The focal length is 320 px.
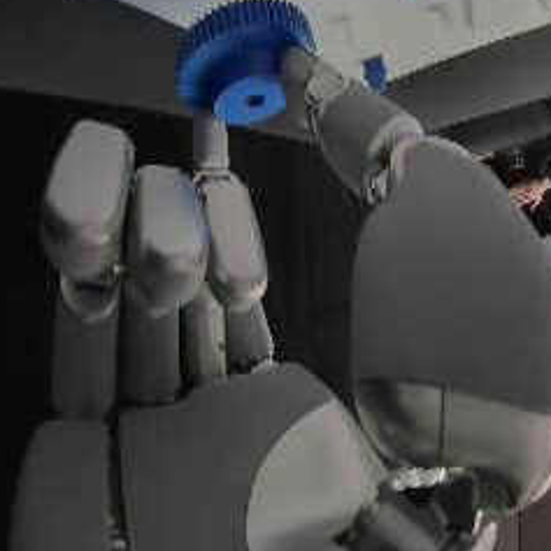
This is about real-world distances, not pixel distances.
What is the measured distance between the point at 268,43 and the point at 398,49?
0.190 meters

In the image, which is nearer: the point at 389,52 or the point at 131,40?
the point at 131,40

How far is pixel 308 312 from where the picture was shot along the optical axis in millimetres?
1228

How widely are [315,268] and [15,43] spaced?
1.228 metres

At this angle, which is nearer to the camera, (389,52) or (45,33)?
(45,33)

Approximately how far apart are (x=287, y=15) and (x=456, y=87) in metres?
0.403

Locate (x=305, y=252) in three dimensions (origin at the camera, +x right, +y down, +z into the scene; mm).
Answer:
(121, -74, 1256)

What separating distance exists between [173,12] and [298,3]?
0.247 feet

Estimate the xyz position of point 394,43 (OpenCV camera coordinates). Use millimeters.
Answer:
(101, -150, 217)

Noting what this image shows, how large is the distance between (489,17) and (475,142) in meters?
1.437

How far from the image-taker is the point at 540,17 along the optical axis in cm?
17.4

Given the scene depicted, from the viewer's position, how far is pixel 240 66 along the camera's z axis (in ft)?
0.352

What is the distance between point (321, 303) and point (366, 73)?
1.125m

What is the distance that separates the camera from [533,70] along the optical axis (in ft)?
1.077

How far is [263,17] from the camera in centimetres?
9.6

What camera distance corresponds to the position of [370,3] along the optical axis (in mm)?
162

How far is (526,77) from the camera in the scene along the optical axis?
0.358m

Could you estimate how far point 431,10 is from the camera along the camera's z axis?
17.2 cm

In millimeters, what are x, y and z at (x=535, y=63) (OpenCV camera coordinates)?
(370, -214, 303)

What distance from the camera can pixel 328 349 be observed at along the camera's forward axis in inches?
53.12
